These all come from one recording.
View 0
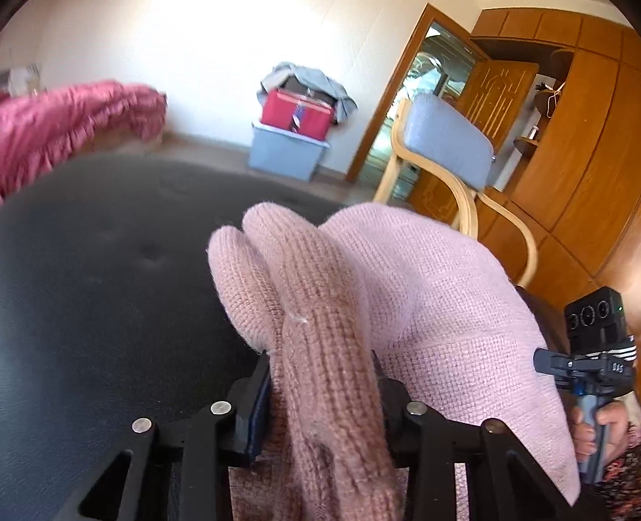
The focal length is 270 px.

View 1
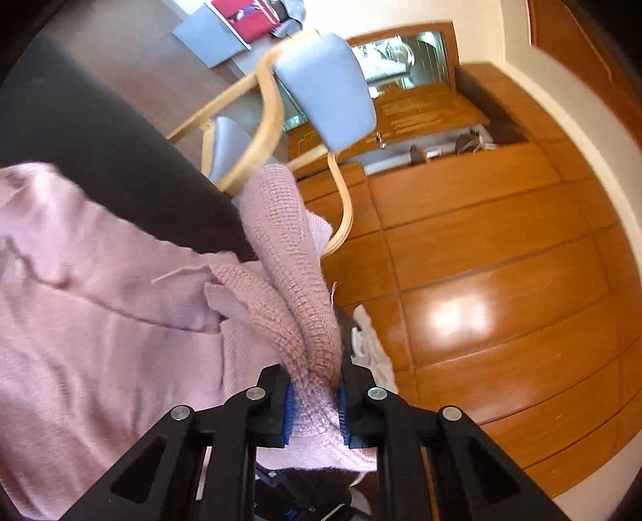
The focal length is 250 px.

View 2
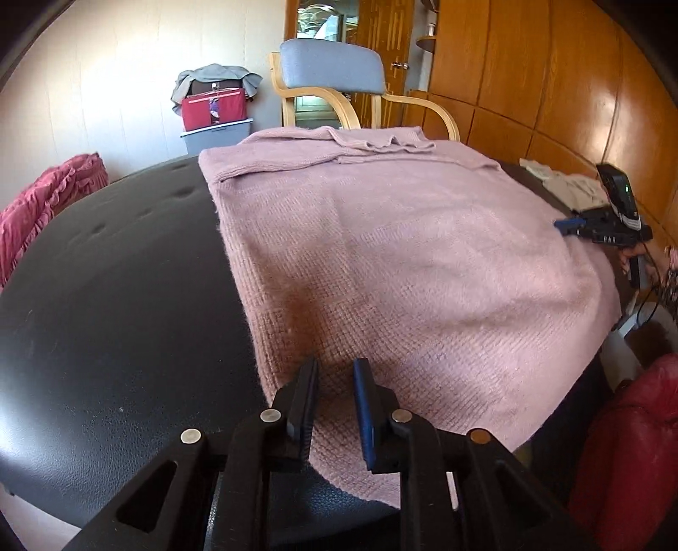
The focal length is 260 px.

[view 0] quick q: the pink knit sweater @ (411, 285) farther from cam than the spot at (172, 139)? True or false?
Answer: False
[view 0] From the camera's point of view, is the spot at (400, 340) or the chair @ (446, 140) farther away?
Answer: chair @ (446, 140)
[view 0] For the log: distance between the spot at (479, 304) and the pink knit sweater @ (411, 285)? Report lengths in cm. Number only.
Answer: 5
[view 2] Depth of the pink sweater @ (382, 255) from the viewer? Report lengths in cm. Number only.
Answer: 20
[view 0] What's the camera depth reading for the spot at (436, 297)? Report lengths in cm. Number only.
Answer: 16
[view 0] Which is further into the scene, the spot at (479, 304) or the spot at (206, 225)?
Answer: spot at (206, 225)
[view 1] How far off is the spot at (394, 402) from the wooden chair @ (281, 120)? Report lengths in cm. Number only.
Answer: 46
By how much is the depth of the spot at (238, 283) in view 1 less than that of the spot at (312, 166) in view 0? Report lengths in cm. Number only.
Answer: 189
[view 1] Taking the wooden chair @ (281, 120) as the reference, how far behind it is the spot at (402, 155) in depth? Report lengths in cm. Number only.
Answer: 145
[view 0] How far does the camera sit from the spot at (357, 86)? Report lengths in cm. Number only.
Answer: 196
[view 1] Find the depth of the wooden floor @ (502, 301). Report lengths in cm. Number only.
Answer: 101
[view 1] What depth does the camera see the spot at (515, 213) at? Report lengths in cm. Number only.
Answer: 105
